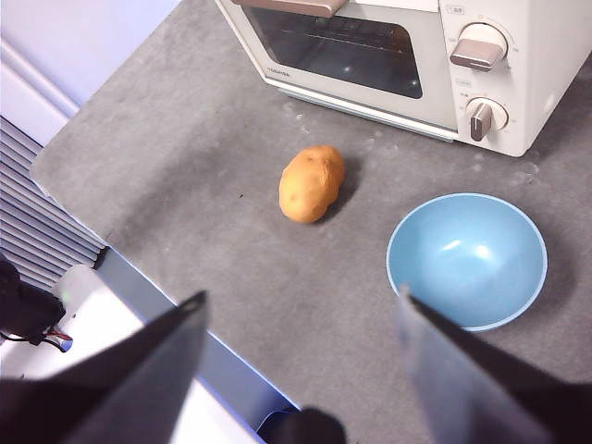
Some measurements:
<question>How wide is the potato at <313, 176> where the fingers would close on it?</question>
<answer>approximately 0.065 meters</answer>
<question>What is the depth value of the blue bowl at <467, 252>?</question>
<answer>approximately 0.389 meters</answer>
